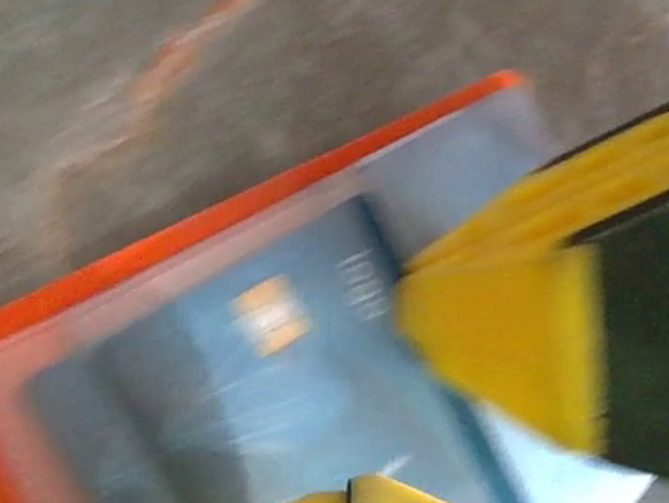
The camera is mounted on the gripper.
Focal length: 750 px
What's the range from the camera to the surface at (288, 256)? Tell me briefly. Around 0.127 metres.
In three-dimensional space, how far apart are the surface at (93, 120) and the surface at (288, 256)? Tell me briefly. Estimated: 0.040 metres.
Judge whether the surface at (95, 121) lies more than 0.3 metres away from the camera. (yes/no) No
